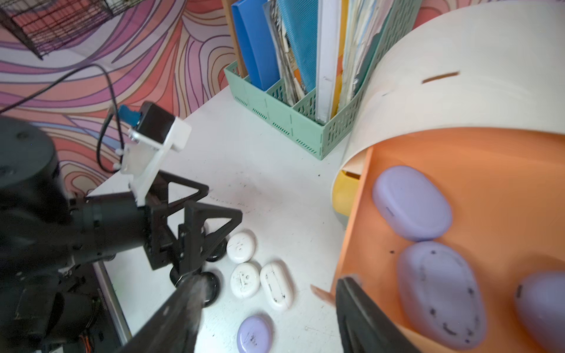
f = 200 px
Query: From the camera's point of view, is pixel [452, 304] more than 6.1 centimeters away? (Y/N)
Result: Y
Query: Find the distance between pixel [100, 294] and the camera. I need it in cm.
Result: Maybe 35.0 centimeters.
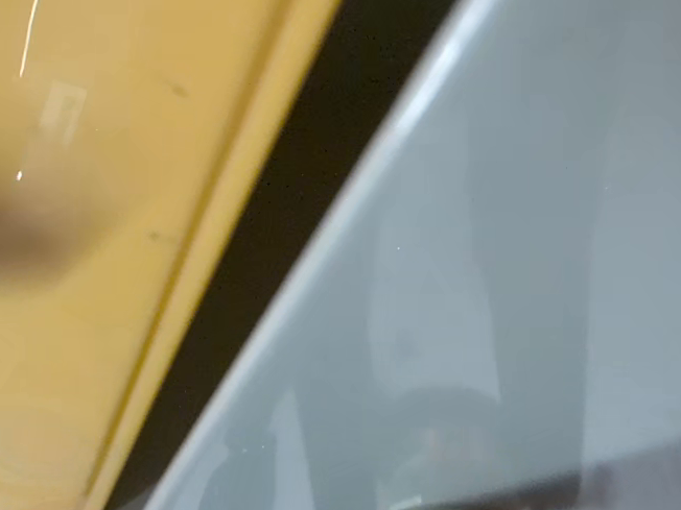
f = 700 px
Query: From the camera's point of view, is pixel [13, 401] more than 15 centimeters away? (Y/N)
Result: N
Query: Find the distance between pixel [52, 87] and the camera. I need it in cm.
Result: Maybe 5.1 centimeters.
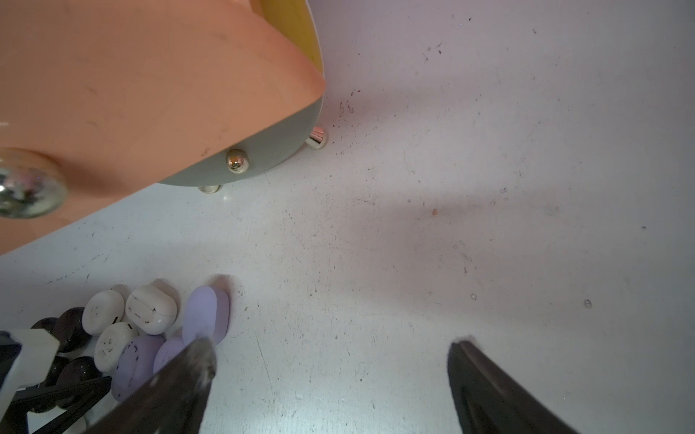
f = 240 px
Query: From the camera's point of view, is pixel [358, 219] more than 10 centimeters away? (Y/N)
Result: Y
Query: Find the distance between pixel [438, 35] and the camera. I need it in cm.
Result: Maybe 30.9 centimeters.
